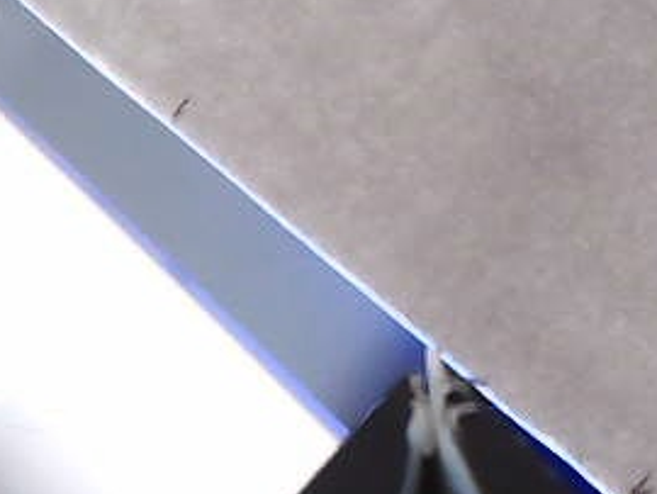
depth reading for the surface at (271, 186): 388 mm
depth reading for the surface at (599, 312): 324 mm
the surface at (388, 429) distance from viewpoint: 113 mm
